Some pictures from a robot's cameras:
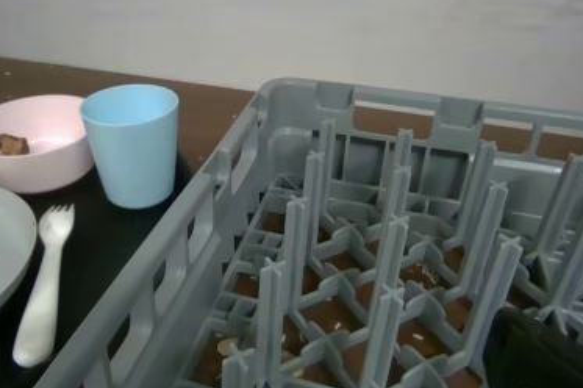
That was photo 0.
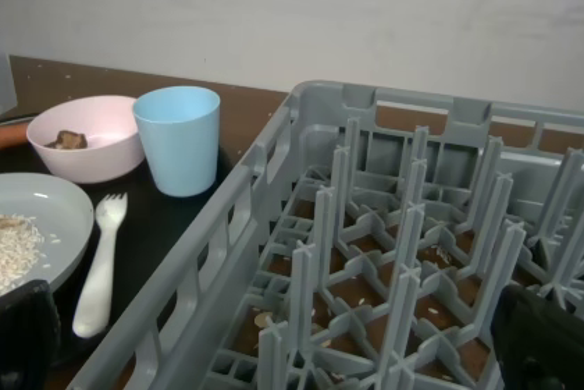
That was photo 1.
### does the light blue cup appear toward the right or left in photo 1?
left

